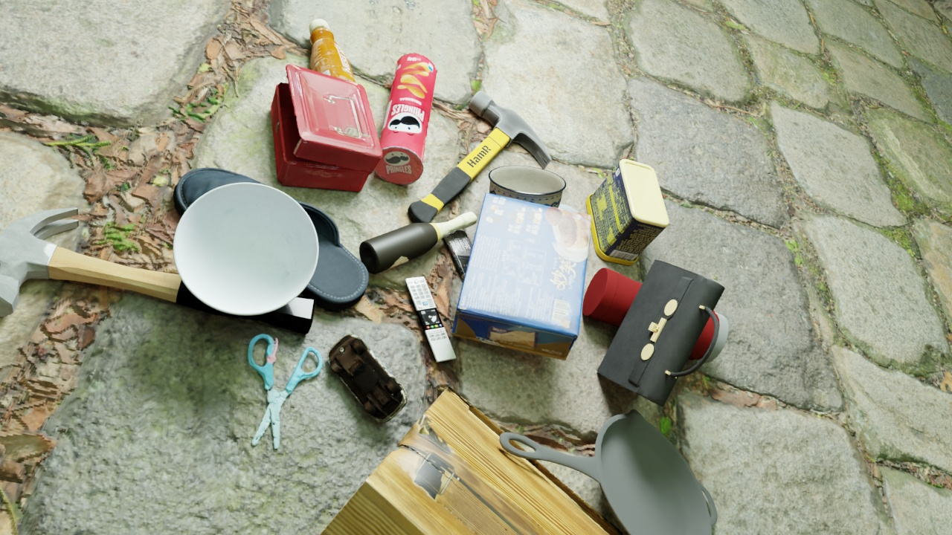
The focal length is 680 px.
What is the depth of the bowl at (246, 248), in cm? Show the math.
Edges: (173, 248), (319, 248)
Actual size ≈ 15.9 cm
Apparent size = 319 - 173 = 146 px
Distance = focal length · actual size / apparent size = 680 · 15.9 / 146 = 74.1 cm
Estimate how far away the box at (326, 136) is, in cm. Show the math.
Edges: (320, 72), (320, 189)
Actual size ≈ 16.3 cm
Apparent size = 189 - 72 = 117 px
Distance = focal length · actual size / apparent size = 680 · 16.3 / 117 = 94.7 cm
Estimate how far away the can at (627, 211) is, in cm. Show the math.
Edges: (626, 158), (626, 265)
Actual size ≈ 17.1 cm
Apparent size = 265 - 158 = 107 px
Distance = focal length · actual size / apparent size = 680 · 17.1 / 107 = 108.7 cm
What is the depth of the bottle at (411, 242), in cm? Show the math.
Edges: (361, 260), (477, 217)
Actual size ≈ 17.0 cm
Apparent size = √((477 - 361)² + (260 - 217)²) = 124 px
Distance = focal length · actual size / apparent size = 680 · 17.0 / 124 = 93.2 cm
